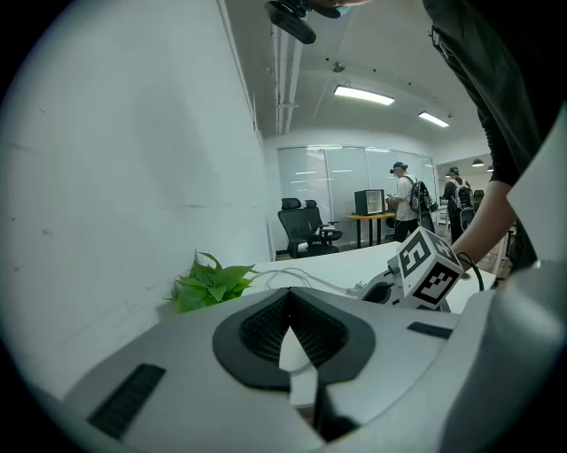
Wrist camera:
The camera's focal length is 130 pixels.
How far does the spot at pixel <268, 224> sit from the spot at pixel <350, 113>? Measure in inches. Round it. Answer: It comes to 135in.
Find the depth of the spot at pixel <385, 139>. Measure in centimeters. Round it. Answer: It's 274cm away.
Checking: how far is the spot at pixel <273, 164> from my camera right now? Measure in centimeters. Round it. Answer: Roughly 270cm.
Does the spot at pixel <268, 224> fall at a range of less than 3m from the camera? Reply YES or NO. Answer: YES
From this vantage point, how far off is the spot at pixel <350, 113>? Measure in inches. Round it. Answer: About 102in from the camera.
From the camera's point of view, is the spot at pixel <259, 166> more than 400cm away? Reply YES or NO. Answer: NO
